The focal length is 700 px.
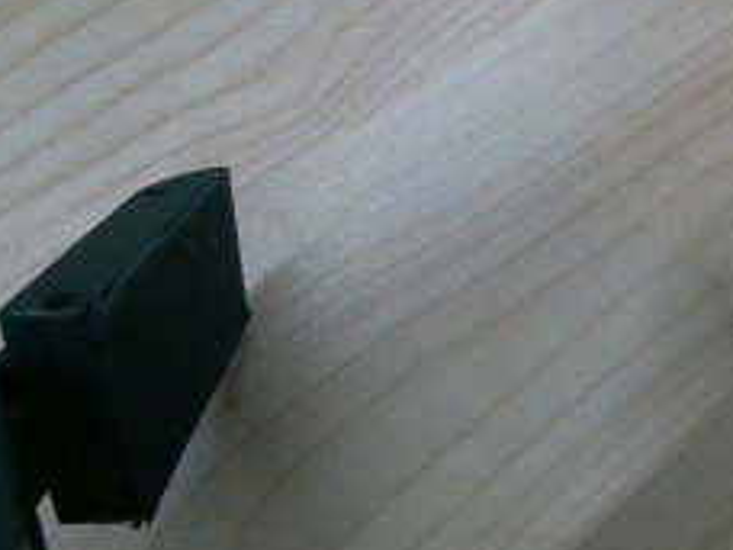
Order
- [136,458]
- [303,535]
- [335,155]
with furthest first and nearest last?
[335,155] > [303,535] > [136,458]

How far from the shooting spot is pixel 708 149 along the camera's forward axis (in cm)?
10.6

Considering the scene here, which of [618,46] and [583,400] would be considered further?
[618,46]

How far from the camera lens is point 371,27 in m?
0.122

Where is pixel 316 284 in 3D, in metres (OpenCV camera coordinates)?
(-0.007, 0.001, 0.105)

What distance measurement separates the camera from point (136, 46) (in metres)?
0.125

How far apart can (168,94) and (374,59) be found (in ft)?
0.115

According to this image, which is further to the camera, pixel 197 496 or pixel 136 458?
pixel 197 496

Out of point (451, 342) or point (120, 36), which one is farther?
point (120, 36)

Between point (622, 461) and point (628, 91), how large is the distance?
6.0 cm

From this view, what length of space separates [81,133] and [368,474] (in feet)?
0.238

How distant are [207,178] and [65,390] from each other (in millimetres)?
30

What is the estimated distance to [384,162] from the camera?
11.2 cm

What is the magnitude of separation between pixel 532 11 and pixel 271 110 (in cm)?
4.9

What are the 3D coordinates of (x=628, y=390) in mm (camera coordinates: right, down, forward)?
(36, 16, 94)

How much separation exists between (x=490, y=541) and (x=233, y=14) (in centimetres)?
9.7

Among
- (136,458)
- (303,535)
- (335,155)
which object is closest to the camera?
(136,458)

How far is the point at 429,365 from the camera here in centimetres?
9.9

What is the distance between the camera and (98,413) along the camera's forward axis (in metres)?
0.066

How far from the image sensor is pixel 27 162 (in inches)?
4.68

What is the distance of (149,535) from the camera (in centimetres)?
9.5

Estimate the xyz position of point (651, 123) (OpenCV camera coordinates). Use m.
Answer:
(0.047, -0.025, 0.109)

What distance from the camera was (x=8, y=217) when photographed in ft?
0.378
